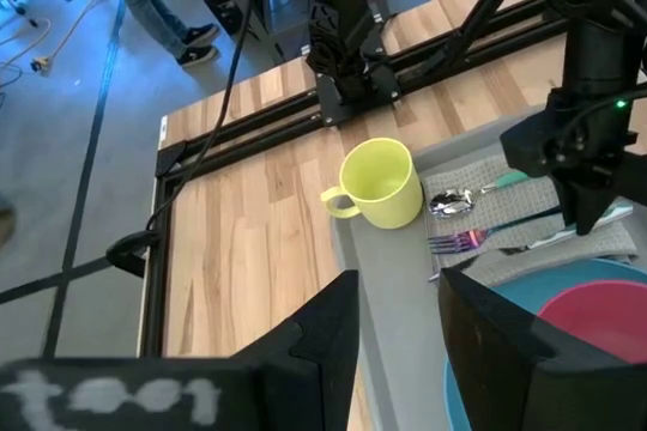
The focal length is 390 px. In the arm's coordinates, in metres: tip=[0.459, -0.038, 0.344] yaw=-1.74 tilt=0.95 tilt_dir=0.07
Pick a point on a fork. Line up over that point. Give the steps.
Fork: at (467, 241)
Spot straight below the gripper: (486, 412)
Gap right in the picture ≈ 0.008 m (as if seen from straight overhead; perspective puts the point's pixel left of the landing spot)
Gap up in the picture ≈ 0.182 m
Picture right, in the arm's axes = (cos(yaw), sin(yaw)) = (cos(-1.74), sin(-1.74)) = (-0.168, -0.986)
Picture up, in the arm's axes = (-sin(yaw), cos(yaw)) = (0.986, -0.168)
Move = gap right × picture right + gap up × picture up = 0.008 × (-0.168, -0.986) + 0.182 × (0.986, -0.168) = (0.178, -0.038) m
Target = tip + move = (0.459, -0.038) + (0.178, -0.038) = (0.637, -0.076) m
Distance to move = √(0.178² + (-0.038)²) = 0.182 m
Lined up to begin with (within 0.02 m)? 0.182 ≥ 0.02, so no
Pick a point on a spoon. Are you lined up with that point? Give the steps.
Spoon: at (455, 205)
Spot straight below the gripper: (486, 412)
Gap right in the picture ≈ 0.000 m
Gap up in the picture ≈ 0.232 m
Picture right, in the arm's axes = (cos(yaw), sin(yaw)) = (cos(-1.74), sin(-1.74)) = (-0.168, -0.986)
Picture up, in the arm's axes = (-sin(yaw), cos(yaw)) = (0.986, -0.168)
Move = gap right × picture right + gap up × picture up = 0.000 × (-0.168, -0.986) + 0.232 × (0.986, -0.168) = (0.229, -0.039) m
Target = tip + move = (0.459, -0.038) + (0.229, -0.039) = (0.688, -0.077) m
Distance to move = √(0.229² + (-0.039)²) = 0.232 m
Lined up (within 0.02 m)? 0.232 ≥ 0.02, so no
